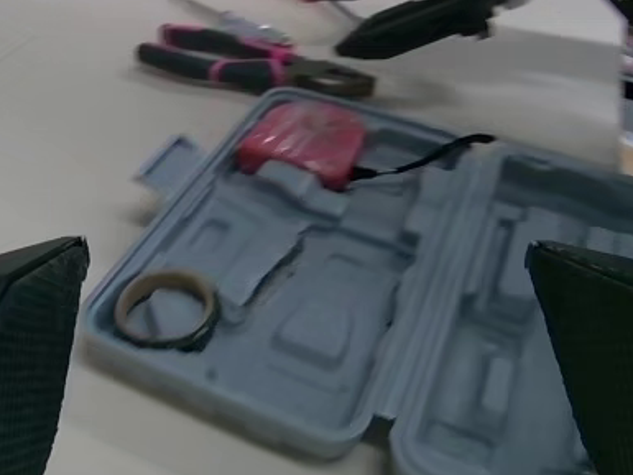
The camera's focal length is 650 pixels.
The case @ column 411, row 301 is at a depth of 0.268 meters.
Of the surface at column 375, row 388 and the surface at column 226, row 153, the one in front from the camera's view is the surface at column 375, row 388.
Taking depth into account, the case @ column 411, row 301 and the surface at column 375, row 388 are 0.046 meters apart.
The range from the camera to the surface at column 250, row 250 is 0.282 meters.
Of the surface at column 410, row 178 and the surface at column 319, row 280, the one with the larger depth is the surface at column 410, row 178.
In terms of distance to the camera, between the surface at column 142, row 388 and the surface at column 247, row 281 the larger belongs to the surface at column 247, row 281.
